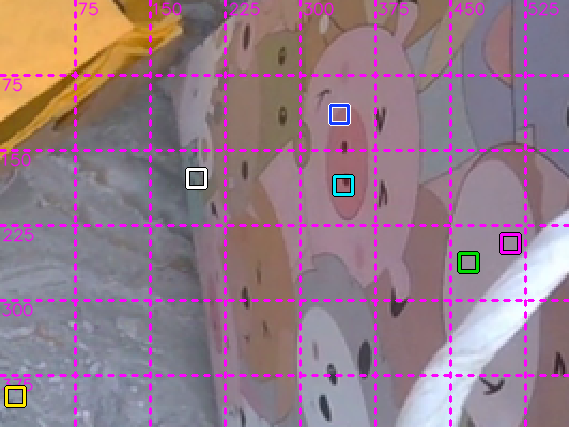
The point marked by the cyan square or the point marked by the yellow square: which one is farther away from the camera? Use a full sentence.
Looking at the point marked by the cyan square and the point marked by the yellow square, the one further back is the point marked by the yellow square.
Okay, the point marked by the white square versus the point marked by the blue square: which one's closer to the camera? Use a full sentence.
Between the point marked by the white square and the point marked by the blue square, the one closer to the camera is the point marked by the blue square.
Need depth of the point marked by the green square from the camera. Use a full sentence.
The distance between the lens and the point marked by the green square is 6.1in.
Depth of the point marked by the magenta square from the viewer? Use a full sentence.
The camera sees the point marked by the magenta square at a depth of 5.6in.
